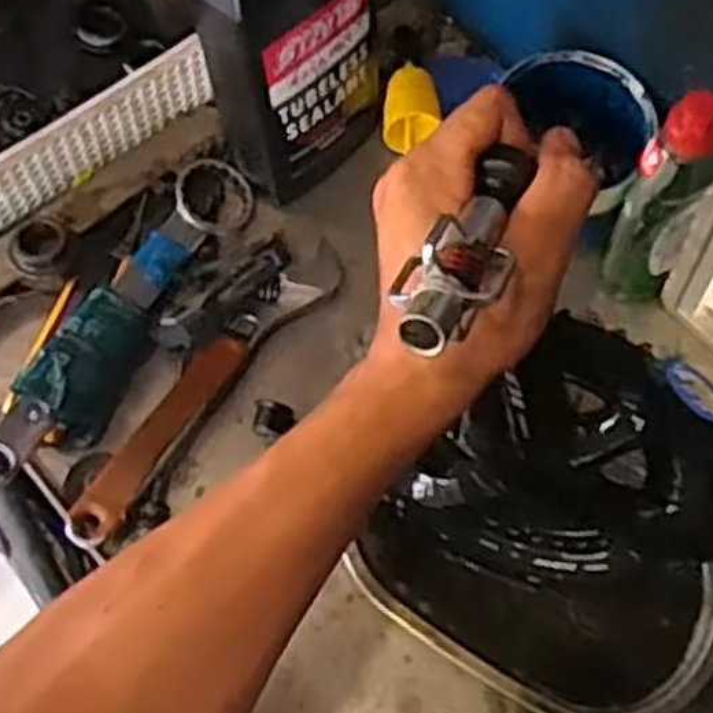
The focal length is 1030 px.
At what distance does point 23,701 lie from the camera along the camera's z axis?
0.341 m

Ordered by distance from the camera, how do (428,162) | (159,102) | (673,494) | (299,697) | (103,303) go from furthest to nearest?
(159,102) → (103,303) → (299,697) → (673,494) → (428,162)

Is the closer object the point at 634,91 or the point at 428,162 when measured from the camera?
the point at 428,162

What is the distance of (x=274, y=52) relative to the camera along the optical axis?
1.876 feet

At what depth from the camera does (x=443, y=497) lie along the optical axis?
545 mm

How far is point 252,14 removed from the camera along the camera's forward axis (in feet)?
1.777

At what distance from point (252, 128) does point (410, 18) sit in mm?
210

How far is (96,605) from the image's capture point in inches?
14.27

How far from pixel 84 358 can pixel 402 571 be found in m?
0.221

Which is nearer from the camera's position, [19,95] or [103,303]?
[103,303]

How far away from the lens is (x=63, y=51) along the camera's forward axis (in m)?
0.743

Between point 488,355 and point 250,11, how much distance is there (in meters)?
0.258

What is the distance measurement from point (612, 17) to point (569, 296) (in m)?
0.178

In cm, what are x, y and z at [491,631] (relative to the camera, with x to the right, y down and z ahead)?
(7.5, 15.3, 58.0)

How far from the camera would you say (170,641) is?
0.358 m

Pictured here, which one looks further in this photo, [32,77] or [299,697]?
[32,77]

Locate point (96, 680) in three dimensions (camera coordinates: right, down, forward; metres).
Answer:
(-0.086, 0.107, 0.347)

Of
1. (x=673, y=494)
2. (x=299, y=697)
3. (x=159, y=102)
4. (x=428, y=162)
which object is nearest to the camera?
(x=428, y=162)

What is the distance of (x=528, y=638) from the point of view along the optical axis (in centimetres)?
57.7

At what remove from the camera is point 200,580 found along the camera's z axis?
366mm

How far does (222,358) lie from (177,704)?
1.002 ft

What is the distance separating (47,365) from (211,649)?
0.282 meters

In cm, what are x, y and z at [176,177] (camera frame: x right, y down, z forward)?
(-12.0, -11.9, 68.8)
